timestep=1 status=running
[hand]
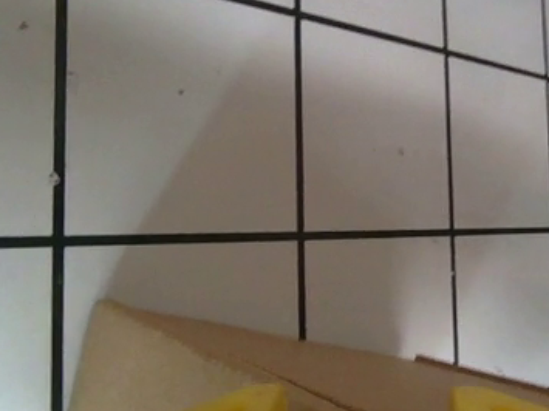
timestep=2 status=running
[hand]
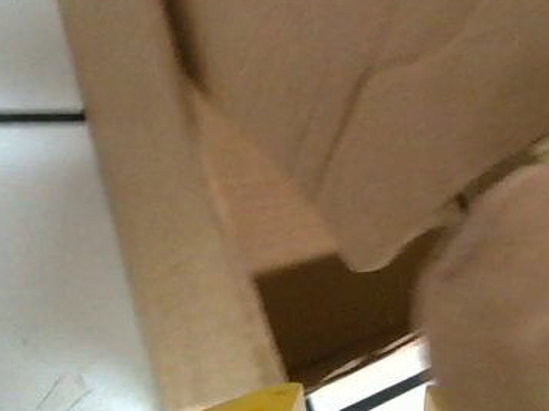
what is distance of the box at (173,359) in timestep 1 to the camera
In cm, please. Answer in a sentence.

The box at (173,359) in timestep 1 is at a depth of 15.0 centimetres.

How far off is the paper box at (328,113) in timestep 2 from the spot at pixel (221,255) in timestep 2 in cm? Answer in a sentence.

The real-world distance between the spot at pixel (221,255) in timestep 2 and the paper box at (328,113) in timestep 2 is approximately 3.7 centimetres.

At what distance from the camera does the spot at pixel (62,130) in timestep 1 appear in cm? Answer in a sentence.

The depth of the spot at pixel (62,130) in timestep 1 is 22.0 centimetres.

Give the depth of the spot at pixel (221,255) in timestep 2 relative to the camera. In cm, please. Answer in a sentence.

The z-distance from the camera to the spot at pixel (221,255) in timestep 2 is 12.5 centimetres.

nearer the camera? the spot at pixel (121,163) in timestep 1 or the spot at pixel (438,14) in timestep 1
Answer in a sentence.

Looking at the spot at pixel (121,163) in timestep 1 and the spot at pixel (438,14) in timestep 1, the camera sits closer to the spot at pixel (121,163) in timestep 1.

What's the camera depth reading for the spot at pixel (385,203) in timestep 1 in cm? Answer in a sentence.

Along the camera's viewing axis, the spot at pixel (385,203) in timestep 1 is 29.9 centimetres out.

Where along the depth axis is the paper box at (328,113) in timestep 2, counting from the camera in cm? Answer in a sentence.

Relative to the camera, the paper box at (328,113) in timestep 2 sits at a depth of 10.7 centimetres.

